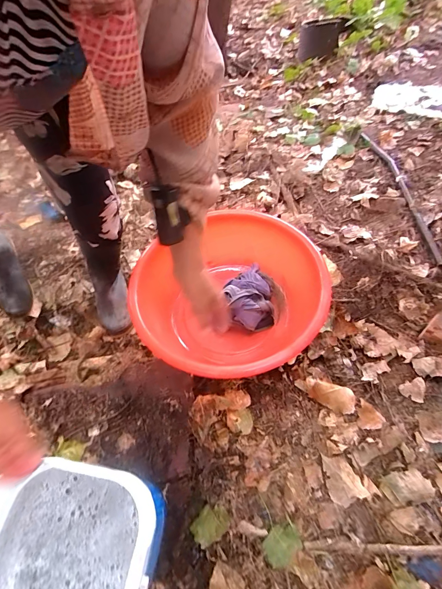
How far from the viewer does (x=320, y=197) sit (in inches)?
45.92

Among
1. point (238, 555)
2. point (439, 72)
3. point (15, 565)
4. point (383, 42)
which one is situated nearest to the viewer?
point (15, 565)

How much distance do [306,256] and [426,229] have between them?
0.49 m

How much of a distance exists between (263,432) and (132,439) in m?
0.30

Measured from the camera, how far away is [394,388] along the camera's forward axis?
77.1cm

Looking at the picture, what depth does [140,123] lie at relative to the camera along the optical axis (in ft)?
0.96

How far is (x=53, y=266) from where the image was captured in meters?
1.04

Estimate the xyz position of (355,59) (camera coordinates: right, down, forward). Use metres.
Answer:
(0.724, -1.262, 1.712)

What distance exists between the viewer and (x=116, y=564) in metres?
0.48

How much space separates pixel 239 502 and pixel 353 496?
228 mm

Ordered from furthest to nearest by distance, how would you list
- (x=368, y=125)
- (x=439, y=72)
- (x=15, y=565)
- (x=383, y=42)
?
(x=383, y=42), (x=439, y=72), (x=368, y=125), (x=15, y=565)

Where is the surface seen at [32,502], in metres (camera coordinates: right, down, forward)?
(-0.296, 0.327, 0.501)

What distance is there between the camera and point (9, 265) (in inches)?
34.00

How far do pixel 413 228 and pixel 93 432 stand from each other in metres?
1.09

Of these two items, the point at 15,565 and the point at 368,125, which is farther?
the point at 368,125

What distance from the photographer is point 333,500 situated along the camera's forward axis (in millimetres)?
642

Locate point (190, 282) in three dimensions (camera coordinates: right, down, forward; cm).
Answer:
(-4.8, -1.8, 49.6)

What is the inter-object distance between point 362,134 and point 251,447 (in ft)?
4.30

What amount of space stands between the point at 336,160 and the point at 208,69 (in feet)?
3.53

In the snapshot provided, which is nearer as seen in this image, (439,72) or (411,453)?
(411,453)

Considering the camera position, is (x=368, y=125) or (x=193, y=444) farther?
(x=368, y=125)

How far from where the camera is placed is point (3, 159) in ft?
4.38

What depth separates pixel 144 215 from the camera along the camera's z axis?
3.859ft
